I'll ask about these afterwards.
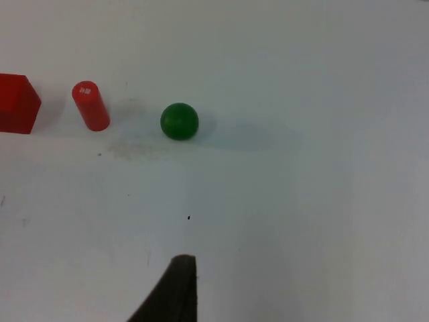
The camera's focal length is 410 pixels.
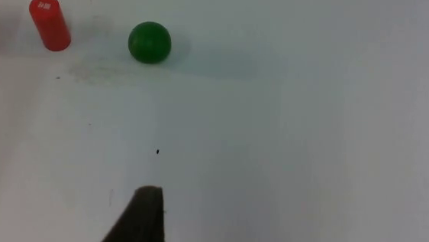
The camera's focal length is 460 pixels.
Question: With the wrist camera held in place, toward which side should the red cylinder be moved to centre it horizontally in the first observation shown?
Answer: right

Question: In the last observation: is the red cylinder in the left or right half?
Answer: left

